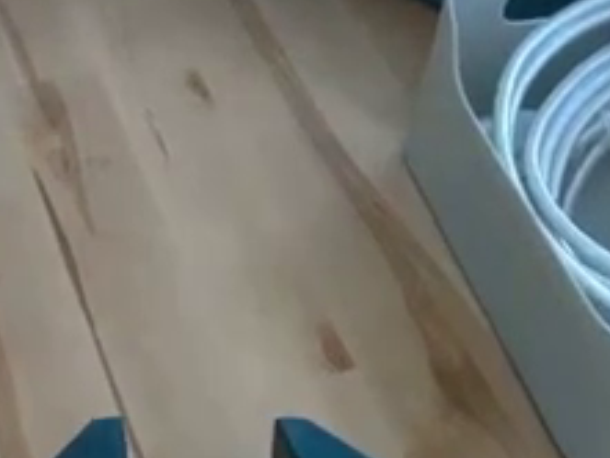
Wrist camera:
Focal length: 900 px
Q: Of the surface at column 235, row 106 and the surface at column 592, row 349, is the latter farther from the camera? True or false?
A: False
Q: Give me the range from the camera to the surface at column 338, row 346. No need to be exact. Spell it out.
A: Three hundred thirty-five millimetres
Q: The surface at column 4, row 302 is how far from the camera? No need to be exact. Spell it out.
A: Three hundred sixteen millimetres
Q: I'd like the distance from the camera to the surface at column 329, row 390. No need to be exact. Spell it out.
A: Three hundred twenty-two millimetres
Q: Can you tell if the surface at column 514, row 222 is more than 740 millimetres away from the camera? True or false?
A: False
